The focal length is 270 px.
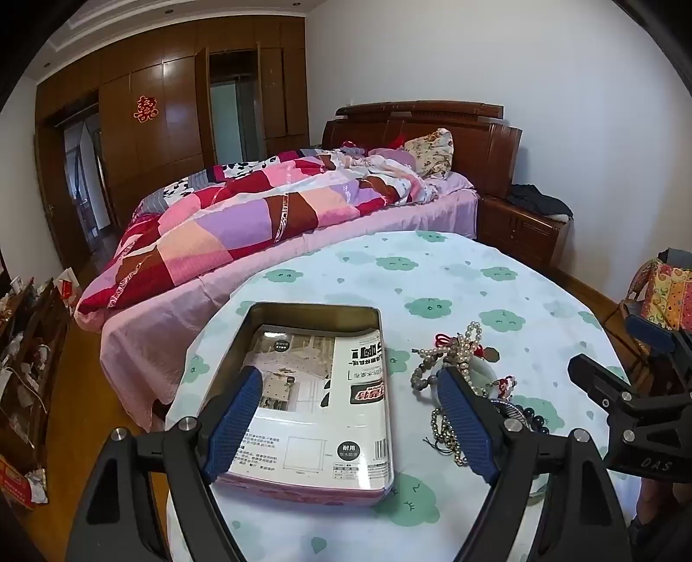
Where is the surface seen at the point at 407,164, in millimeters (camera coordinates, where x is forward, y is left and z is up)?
(1387, -340, 775)

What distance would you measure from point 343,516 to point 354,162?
1.658 metres

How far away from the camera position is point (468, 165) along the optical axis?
142.6 centimetres

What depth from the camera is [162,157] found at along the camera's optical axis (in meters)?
2.115

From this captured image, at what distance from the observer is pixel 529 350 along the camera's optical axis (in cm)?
27.4

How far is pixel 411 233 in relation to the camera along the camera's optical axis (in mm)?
523

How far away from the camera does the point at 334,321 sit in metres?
0.307

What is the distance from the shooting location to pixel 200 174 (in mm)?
1636

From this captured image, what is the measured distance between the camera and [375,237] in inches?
20.68

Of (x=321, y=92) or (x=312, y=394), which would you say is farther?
(x=321, y=92)

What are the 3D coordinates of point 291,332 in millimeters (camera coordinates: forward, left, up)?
(315, 69, -41)

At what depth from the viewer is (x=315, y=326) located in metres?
0.314

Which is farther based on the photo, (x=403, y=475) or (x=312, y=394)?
(x=312, y=394)

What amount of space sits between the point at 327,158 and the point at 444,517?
64.95 inches

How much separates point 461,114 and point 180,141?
283.0cm

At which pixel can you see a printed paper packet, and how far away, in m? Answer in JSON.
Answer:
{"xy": [316, 389], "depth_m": 0.253}

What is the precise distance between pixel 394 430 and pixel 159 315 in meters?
0.729

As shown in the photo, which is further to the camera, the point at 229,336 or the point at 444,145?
the point at 444,145
